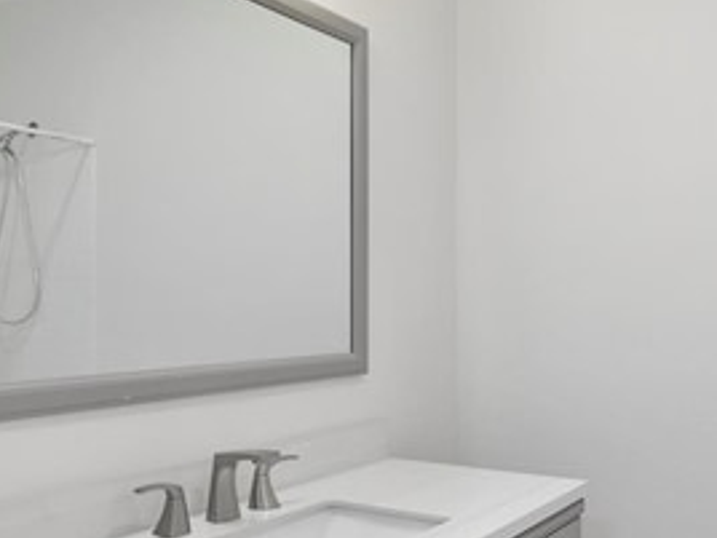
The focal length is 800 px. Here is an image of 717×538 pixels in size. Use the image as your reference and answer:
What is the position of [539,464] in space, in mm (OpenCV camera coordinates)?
(512, 552, 2172)

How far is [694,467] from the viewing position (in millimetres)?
1891

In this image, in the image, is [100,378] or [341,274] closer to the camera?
[100,378]

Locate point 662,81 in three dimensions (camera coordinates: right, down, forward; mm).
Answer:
(793, -491, 1982)

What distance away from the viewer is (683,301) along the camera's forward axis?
1921 mm

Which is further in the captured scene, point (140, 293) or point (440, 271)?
point (440, 271)

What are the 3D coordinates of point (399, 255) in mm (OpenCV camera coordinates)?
(121, -34, 2131)

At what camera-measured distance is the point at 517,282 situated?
2229 mm

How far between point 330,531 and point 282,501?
112mm

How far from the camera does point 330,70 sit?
1927 mm

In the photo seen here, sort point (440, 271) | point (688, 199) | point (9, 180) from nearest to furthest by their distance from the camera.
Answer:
point (9, 180), point (688, 199), point (440, 271)

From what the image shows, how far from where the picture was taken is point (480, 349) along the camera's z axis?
229 cm

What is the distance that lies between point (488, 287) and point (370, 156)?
54 centimetres

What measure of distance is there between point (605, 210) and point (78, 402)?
53.0 inches

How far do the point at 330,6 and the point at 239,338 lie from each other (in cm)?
80

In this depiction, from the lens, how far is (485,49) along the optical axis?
7.60 feet

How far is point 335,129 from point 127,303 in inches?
27.0

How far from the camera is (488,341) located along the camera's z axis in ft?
7.47

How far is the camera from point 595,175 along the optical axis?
2091 mm

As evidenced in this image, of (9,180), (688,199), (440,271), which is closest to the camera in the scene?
(9,180)

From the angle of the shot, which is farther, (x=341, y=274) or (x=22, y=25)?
(x=341, y=274)

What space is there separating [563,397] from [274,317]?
0.85 meters

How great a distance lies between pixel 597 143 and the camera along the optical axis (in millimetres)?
2090
